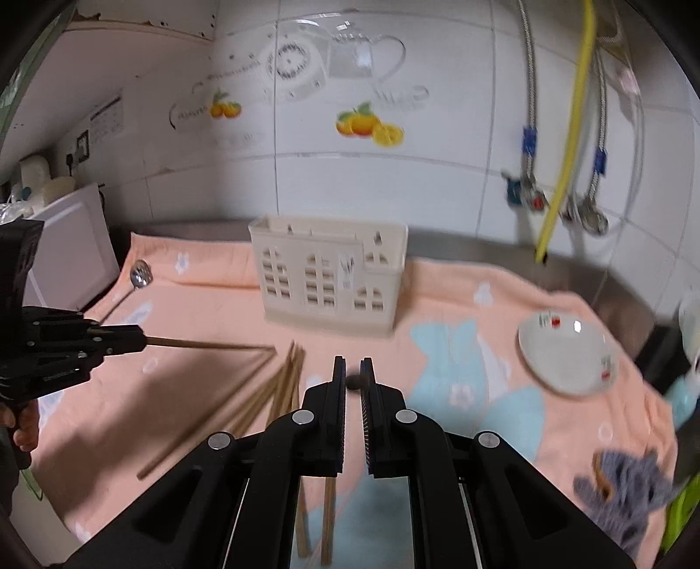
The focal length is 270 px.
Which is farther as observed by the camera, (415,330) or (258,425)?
(415,330)

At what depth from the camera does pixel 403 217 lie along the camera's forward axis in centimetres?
39.9

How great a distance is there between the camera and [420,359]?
0.329 m

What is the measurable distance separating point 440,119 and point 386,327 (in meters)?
0.306

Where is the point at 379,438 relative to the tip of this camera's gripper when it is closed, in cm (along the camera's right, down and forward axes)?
(0.8, 0.5, -5.8)

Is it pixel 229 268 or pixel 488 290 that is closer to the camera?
pixel 488 290

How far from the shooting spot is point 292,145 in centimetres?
36.1

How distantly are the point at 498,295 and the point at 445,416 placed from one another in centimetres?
23.5

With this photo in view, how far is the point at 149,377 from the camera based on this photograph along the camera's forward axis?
0.890 feet

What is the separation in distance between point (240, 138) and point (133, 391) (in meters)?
0.410

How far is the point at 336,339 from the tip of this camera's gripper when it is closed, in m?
0.231

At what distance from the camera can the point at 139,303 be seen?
40.8cm

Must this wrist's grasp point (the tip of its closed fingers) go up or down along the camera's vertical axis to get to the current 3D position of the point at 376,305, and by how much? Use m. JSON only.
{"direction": "up", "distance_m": 0.027}

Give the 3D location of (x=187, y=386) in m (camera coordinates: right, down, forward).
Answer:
(-0.196, 0.108, 0.271)

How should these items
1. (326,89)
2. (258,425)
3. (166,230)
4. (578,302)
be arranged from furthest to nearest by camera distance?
(166,230) > (578,302) > (326,89) > (258,425)

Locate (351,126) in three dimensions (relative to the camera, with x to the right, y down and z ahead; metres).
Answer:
(0.004, -0.247, 0.334)

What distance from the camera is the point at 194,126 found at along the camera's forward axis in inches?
13.80

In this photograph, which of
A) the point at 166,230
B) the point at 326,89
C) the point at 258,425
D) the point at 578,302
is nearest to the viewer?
the point at 258,425

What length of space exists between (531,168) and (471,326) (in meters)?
0.256

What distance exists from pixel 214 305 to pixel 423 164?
1.297 feet

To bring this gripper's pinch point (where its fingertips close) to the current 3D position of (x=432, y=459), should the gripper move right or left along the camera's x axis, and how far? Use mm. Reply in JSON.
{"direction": "right", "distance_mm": 20}

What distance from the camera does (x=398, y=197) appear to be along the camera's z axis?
38.3 centimetres

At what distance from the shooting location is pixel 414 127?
320 millimetres

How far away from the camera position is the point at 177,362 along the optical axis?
300mm

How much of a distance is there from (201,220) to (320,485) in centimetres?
47.4

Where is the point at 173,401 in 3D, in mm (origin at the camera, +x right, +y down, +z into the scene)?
(-206, 122, 250)
